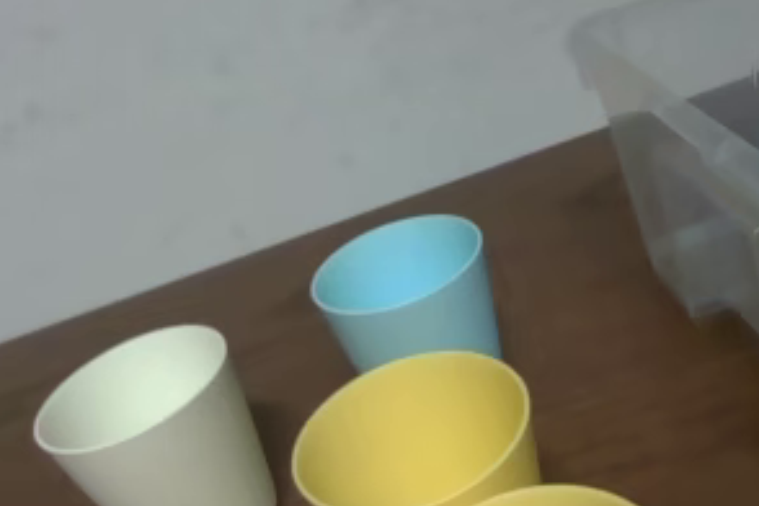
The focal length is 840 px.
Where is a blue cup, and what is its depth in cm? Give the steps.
Position in the image: (404, 264)
Edges: (324, 309), (487, 282)
Apparent size = √((487 - 324)² + (309 - 282)²) = 165 px
Actual size ≈ 7.2 cm
Depth = focal length × actual size / apparent size = 840 × 7.2 / 165 = 36.7 cm
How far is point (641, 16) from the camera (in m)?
0.396
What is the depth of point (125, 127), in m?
0.563
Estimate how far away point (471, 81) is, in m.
0.597
